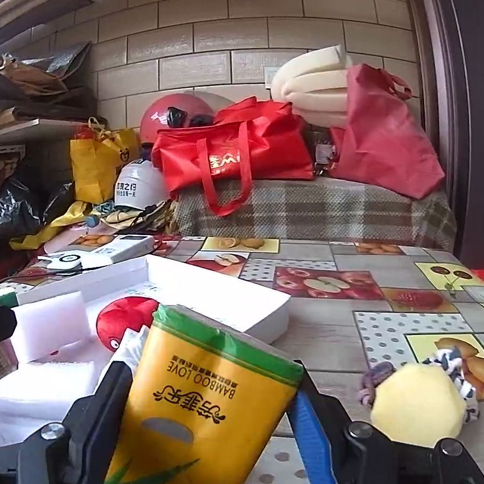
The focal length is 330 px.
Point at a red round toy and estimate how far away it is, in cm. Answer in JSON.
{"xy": [125, 321], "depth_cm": 28.6}
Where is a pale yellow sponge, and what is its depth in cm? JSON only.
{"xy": [419, 411], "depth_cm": 15.5}
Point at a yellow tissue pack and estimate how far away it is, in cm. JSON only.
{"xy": [205, 411], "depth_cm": 9.4}
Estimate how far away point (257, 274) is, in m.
0.514
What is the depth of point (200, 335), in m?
0.098
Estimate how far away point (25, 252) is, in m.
1.195
